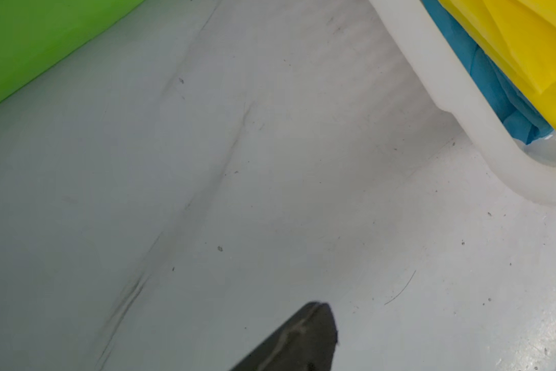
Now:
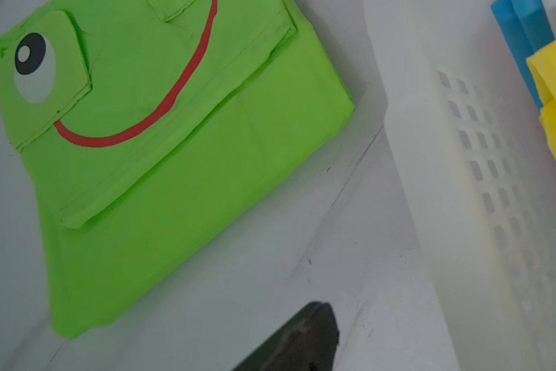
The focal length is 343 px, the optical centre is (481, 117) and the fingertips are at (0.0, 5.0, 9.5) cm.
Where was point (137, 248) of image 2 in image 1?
out of view
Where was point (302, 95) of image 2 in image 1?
out of view
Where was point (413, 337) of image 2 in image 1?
[304, 121]
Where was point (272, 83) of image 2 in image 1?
out of view
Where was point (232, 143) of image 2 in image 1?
out of view
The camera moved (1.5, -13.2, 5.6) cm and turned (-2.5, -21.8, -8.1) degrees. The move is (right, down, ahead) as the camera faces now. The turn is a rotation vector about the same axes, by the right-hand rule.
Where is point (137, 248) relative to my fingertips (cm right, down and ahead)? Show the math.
Match in image 1: out of view, so can't triangulate
Depth by eye ≈ 20.5 cm
Right of the camera ≈ -20.6 cm
Down from the camera ≈ 7.3 cm
Offset = (right, down, depth) − fingertips = (-20.6, 7.3, 20.5) − (0.0, 5.0, 9.5) = (-20.6, 2.3, 11.0) cm
Between the fingers? no
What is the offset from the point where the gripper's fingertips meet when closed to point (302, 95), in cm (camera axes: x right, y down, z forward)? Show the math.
Match in image 1: out of view, so can't triangulate
Depth by eye ≈ 20.4 cm
Right of the camera = (x − centre x) × depth ÷ focal length = (302 − 481) × 20.4 ÷ 343 = -10.6 cm
Down from the camera = (y − centre y) × depth ÷ focal length = (95 − 117) × 20.4 ÷ 343 = -1.3 cm
Offset = (right, down, depth) − fingertips = (-10.6, -1.3, 20.4) − (0.0, 5.0, 9.5) = (-10.6, -6.3, 10.9) cm
Between the fingers? no
